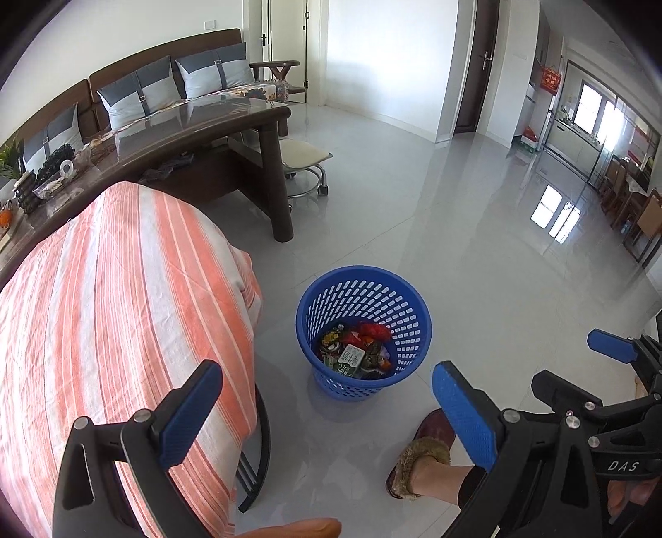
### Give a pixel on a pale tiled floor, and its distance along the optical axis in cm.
column 455, row 231, 102 cm

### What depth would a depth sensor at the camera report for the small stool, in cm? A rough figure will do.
93 cm

